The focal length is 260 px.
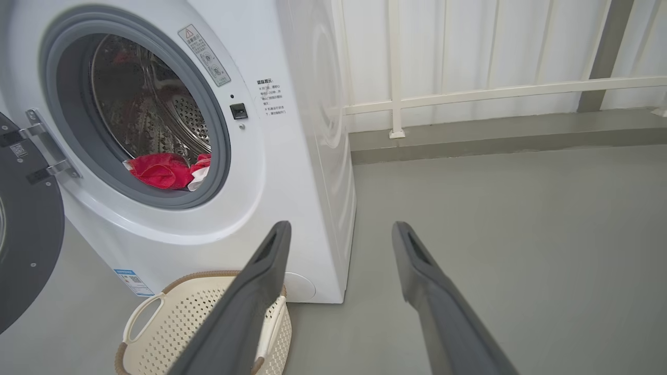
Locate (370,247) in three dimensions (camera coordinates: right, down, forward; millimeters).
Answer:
(114, 117, 778)

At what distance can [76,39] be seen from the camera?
0.355m

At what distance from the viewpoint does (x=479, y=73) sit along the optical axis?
3.654 feet

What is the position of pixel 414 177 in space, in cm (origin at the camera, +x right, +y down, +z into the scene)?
(34.7, -13.6, 108.1)

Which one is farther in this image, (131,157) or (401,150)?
(401,150)

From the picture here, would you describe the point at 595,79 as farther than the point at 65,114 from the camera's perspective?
Yes

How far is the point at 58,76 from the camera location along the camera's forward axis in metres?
0.395

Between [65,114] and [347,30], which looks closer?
[65,114]

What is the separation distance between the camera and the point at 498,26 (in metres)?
0.975

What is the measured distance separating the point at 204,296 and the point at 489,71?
1375 millimetres

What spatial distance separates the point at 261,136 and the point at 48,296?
1.054m

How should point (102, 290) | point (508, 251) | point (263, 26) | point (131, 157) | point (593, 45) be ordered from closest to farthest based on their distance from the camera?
point (263, 26) < point (131, 157) < point (508, 251) < point (102, 290) < point (593, 45)

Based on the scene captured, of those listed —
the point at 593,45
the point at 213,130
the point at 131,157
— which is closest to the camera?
the point at 213,130

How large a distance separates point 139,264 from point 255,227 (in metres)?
0.373

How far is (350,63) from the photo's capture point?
46.43 inches

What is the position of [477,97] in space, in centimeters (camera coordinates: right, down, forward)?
(66.5, -51.5, 115.9)

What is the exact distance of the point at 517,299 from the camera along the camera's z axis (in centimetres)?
56.4

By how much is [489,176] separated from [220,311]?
3.720 feet

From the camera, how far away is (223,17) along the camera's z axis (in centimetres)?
30.5

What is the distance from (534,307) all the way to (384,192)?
1.970 ft

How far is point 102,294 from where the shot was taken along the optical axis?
0.804 metres

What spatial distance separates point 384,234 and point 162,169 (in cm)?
62.6

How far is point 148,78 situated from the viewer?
72.5 centimetres
